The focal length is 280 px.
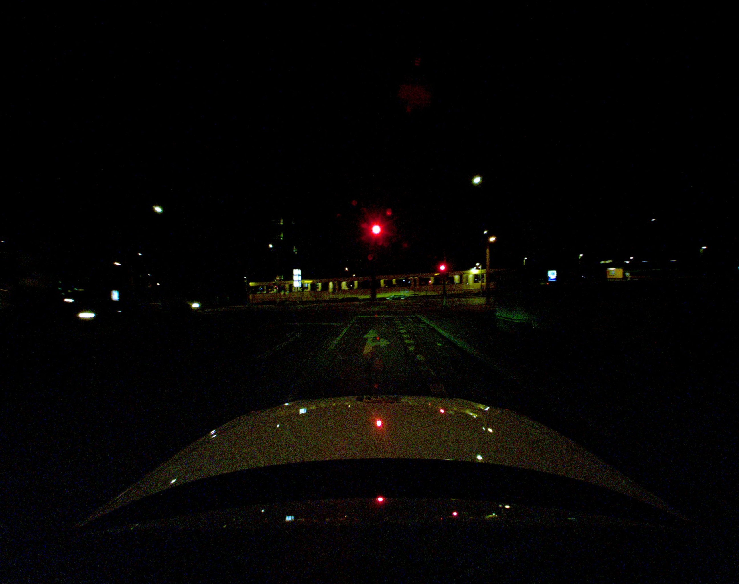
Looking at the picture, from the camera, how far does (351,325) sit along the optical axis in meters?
11.6

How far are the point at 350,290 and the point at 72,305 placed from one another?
1132 inches

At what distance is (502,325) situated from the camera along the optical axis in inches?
340

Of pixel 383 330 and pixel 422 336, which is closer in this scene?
pixel 422 336

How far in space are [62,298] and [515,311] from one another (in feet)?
56.6

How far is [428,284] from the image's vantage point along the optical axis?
123 ft

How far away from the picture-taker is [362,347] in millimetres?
7154

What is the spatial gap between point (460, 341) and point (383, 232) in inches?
564

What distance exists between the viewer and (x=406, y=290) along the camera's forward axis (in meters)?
37.7

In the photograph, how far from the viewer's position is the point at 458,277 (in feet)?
121

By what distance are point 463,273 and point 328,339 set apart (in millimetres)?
31616

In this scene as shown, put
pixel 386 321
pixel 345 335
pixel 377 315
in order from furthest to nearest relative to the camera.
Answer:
pixel 377 315 → pixel 386 321 → pixel 345 335

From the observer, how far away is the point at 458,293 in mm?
36970

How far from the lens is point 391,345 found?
7.37m

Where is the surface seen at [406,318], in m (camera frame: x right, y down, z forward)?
(1.62, 1.42, 14.25)

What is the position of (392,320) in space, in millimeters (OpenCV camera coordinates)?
(834, 1429, 13077)

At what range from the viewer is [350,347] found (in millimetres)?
7117

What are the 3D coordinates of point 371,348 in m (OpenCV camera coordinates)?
(-0.09, 1.45, 7.00)

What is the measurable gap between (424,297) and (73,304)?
29928 mm

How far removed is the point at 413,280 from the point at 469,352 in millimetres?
31532

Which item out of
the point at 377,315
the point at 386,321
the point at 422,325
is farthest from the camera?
the point at 377,315

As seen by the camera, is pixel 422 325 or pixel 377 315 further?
pixel 377 315

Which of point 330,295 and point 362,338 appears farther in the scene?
point 330,295
